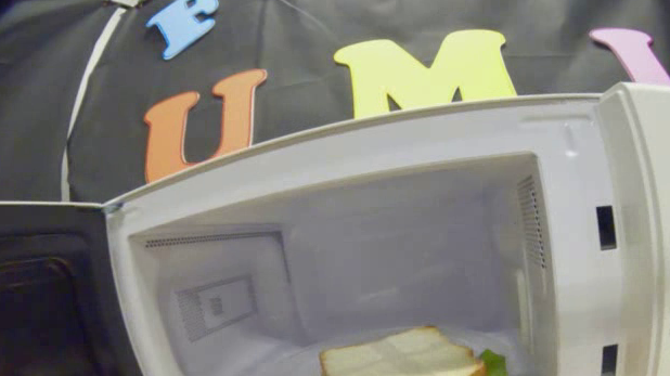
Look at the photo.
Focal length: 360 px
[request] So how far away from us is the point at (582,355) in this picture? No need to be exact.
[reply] Roughly 5 inches.
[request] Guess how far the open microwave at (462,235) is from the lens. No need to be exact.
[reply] It's 20 inches away.
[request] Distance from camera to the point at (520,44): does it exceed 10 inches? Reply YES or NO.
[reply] YES
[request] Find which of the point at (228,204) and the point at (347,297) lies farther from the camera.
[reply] The point at (347,297) sits farther back.
